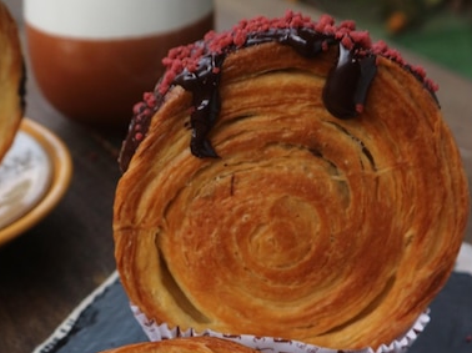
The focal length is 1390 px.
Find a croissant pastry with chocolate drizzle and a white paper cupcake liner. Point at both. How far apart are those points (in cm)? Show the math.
Croissant pastry with chocolate drizzle: at (289, 187), depth ~ 41.1 cm
White paper cupcake liner: at (306, 352), depth ~ 42.0 cm
Difference across the image ~ 4.9 cm
Depth difference = 42.0 - 41.1 = 0.9 cm
Total distance = sqrt(difference across the image**2 + depth difference**2) = sqrt(4.9**2 + 0.9**2) = 5.0 cm
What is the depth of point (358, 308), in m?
0.423
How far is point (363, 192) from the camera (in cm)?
40.8
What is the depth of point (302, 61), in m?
0.391
